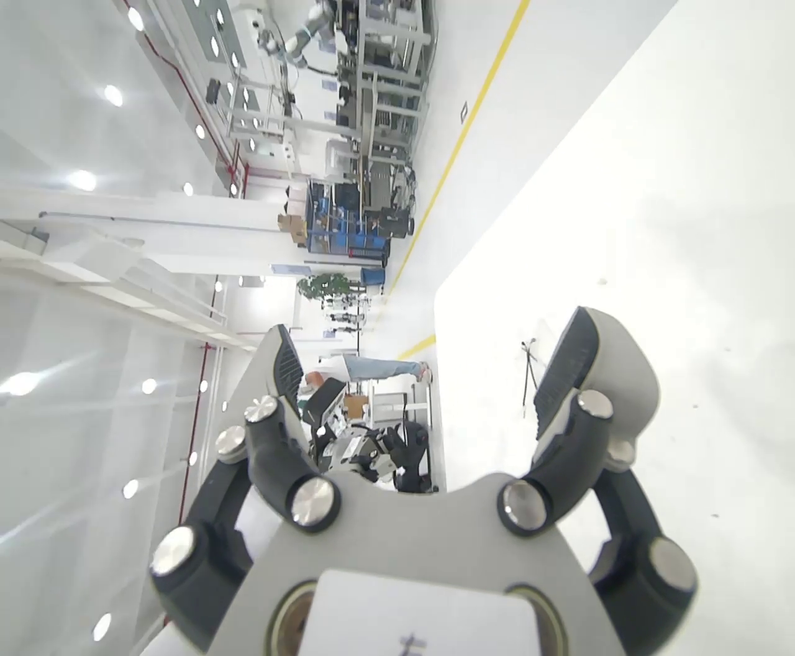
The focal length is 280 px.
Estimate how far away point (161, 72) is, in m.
4.283
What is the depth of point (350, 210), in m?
4.854
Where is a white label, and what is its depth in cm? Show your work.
Position in the image: (418, 618)
Endpoints: (310, 613), (533, 613)
Apparent span = 533 - 310 = 223 px
Actual span ≈ 3.5 cm
Depth = focal length * actual span / apparent span = 280 * 3.5 / 223 = 4.4 cm
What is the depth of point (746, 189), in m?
0.168
